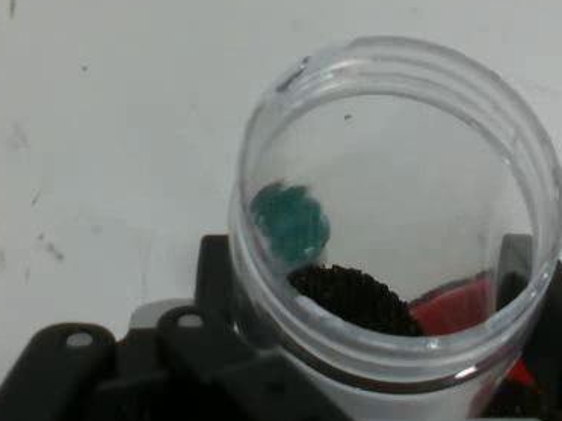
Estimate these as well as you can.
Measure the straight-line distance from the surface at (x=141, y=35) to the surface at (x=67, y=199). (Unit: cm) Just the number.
14.6
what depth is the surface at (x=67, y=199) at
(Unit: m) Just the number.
0.582
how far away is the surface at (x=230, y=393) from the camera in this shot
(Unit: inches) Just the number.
4.6
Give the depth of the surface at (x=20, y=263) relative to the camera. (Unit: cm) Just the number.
55.7
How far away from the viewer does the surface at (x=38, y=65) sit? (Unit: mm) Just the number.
641
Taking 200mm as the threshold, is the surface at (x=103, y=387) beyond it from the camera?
no
